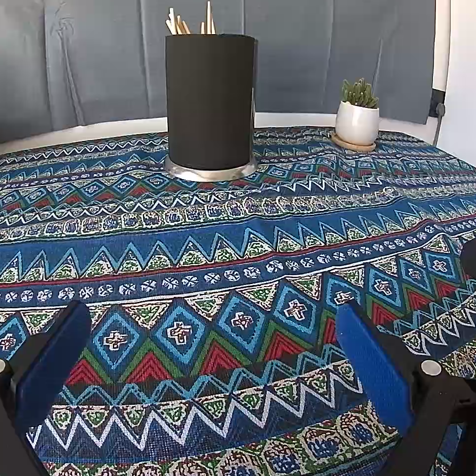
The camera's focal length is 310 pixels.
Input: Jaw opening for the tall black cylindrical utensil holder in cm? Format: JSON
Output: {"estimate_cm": 9.6}
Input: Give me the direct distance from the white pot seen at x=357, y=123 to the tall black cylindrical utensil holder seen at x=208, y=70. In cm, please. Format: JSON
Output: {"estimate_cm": 29.2}
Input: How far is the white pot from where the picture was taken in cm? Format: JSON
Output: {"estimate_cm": 45.2}
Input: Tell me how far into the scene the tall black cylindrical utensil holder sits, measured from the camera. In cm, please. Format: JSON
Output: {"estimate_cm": 29.5}
